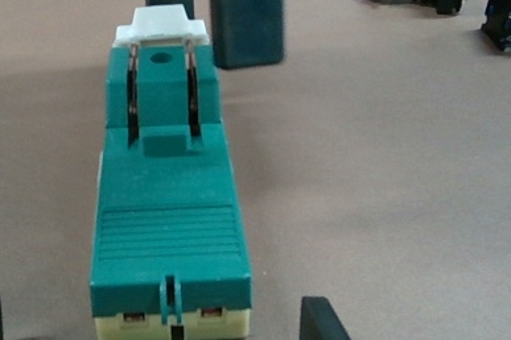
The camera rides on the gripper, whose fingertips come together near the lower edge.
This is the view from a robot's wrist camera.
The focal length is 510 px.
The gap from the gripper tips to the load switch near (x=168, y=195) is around 44 mm.
